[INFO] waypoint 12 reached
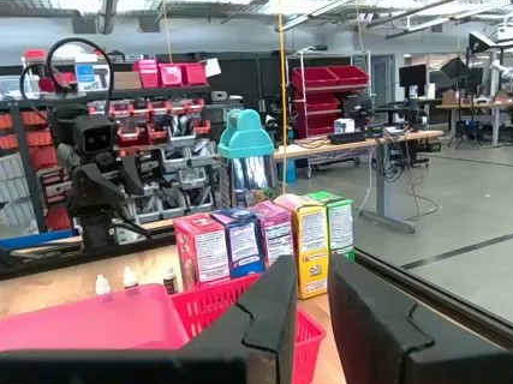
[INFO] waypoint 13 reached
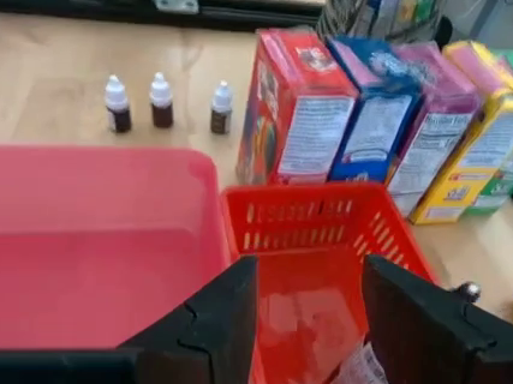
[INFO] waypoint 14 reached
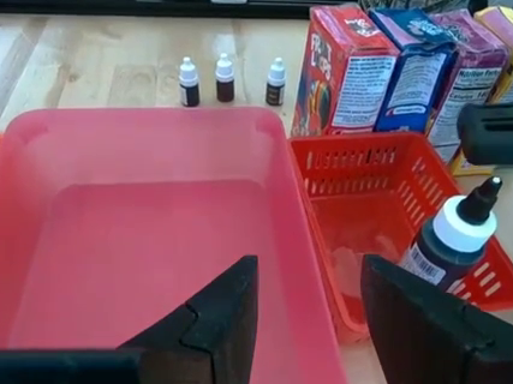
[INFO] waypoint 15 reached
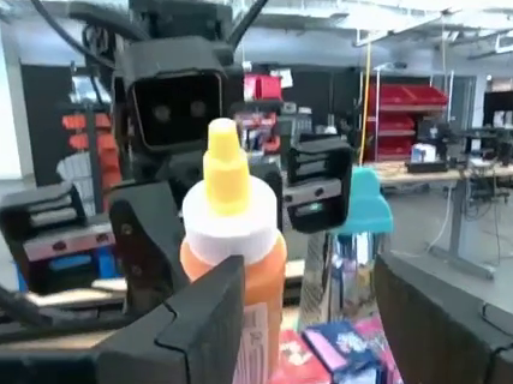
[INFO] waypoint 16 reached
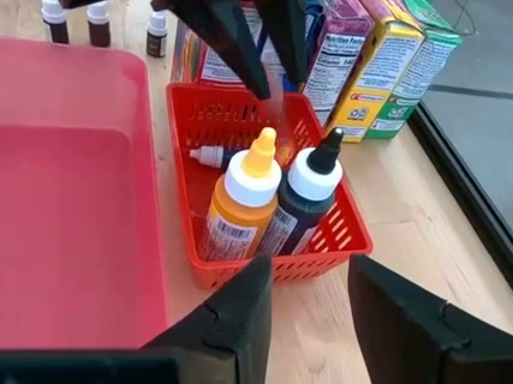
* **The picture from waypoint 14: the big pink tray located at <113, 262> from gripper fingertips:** 20.4cm
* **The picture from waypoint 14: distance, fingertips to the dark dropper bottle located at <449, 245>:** 12.2cm
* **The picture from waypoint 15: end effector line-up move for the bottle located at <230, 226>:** left by 2.3cm and up by 1.0cm
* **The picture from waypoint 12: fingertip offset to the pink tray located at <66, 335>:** left by 22.7cm, down by 21.7cm and forward by 23.5cm
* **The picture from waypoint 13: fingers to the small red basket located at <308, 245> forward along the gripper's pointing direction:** 16.2cm
